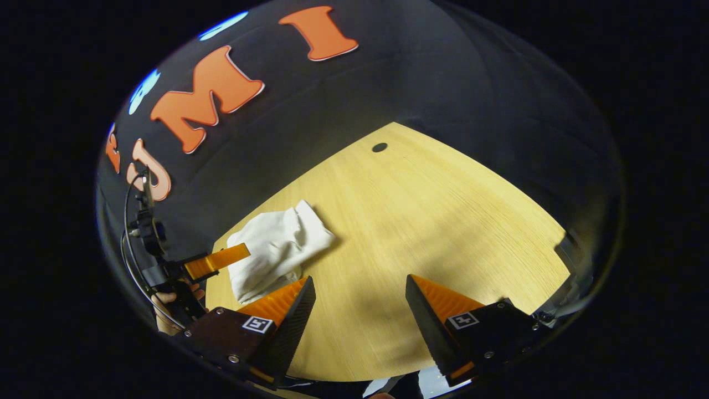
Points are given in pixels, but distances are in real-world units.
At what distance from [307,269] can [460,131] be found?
0.700 metres

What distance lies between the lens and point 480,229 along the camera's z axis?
0.794 feet

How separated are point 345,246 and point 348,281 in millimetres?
90

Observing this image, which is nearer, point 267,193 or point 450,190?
point 450,190

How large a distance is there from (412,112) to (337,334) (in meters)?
0.801

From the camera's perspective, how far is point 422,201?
1.122 ft

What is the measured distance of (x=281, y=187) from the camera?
0.708 metres

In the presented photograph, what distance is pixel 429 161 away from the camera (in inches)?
15.88

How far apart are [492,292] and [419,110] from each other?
0.677m

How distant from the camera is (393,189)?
15.97 inches

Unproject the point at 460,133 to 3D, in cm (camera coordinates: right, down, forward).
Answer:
(38.9, -29.5, 52.7)

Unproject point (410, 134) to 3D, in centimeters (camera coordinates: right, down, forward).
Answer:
(17.9, -25.5, 51.9)

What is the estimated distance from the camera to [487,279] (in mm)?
186

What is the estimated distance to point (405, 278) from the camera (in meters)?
0.260

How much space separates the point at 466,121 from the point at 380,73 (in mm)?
360

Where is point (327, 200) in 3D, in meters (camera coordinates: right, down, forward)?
(-0.083, -0.012, 0.508)

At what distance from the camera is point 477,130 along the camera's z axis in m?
0.465

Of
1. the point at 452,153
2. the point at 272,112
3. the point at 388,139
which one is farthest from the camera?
the point at 388,139

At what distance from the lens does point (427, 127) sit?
600 millimetres

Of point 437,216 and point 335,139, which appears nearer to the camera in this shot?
point 437,216

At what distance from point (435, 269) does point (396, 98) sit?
67.2cm

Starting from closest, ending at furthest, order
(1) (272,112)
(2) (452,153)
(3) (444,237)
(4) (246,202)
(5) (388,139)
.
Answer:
(3) (444,237) → (2) (452,153) → (1) (272,112) → (5) (388,139) → (4) (246,202)
